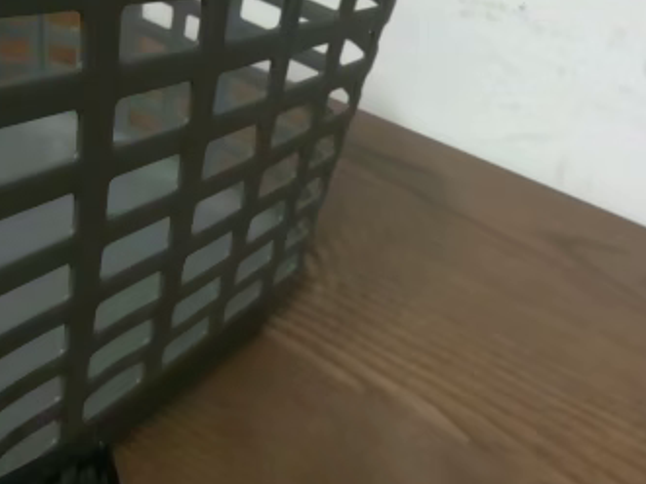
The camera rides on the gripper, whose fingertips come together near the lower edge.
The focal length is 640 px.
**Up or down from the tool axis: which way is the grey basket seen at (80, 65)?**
up

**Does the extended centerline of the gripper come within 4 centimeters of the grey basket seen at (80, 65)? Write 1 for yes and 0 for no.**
0

